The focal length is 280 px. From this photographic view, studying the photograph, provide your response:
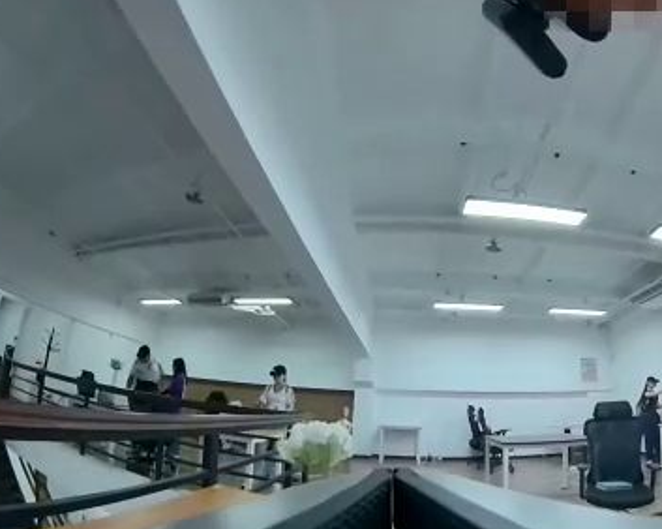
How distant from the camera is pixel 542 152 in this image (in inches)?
107.90

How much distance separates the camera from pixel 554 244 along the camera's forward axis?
12.407 feet

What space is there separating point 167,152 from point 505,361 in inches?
281.49

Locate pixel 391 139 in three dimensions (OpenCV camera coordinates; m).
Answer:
(0.627, -1.431, 3.167)

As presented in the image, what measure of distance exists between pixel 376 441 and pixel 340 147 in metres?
5.62

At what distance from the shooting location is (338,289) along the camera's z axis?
3295 mm

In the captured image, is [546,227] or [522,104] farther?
[546,227]

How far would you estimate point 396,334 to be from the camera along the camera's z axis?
6.15 meters

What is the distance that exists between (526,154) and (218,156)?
3.17 metres

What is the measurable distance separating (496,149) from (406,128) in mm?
1053

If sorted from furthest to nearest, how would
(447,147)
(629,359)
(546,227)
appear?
(629,359), (546,227), (447,147)

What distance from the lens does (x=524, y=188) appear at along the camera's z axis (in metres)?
3.21

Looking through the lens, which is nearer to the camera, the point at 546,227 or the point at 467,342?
the point at 546,227

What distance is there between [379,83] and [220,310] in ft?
21.97

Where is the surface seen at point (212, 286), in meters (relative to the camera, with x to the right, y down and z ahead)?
(-2.828, 0.437, 6.803)

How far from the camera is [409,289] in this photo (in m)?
5.62

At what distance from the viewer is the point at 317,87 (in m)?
2.37

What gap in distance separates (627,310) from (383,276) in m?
6.00

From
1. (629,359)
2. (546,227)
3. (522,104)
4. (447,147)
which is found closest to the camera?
(522,104)

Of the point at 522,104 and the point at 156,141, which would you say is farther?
the point at 156,141

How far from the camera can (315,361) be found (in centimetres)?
656.7

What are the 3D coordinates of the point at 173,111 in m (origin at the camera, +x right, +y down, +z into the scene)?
(-1.748, -1.721, 3.001)

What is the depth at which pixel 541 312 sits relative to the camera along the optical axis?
5283 millimetres
